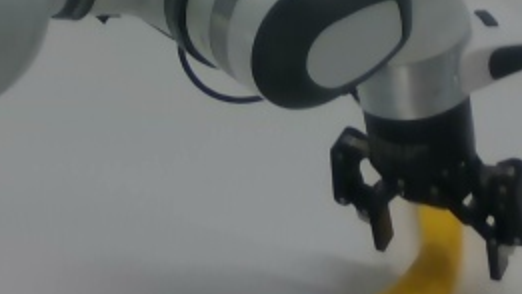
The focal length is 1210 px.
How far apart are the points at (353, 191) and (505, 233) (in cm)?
12.0
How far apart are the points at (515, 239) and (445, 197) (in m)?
0.06
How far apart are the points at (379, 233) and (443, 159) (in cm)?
12.8
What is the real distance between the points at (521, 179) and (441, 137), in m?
0.07
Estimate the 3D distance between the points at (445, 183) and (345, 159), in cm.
7.8
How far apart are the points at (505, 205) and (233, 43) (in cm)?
25.6
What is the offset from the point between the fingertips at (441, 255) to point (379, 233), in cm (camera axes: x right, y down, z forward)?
-4.6, -1.6, 0.7
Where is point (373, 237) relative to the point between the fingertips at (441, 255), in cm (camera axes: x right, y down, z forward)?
-4.9, -1.0, 1.9
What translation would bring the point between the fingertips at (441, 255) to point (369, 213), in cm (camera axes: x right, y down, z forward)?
-5.5, -3.3, -0.3
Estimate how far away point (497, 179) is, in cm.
84.0
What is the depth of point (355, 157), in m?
0.91
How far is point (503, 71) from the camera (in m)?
0.81
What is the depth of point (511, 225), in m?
0.85
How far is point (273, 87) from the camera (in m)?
0.71
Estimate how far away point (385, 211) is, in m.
0.94
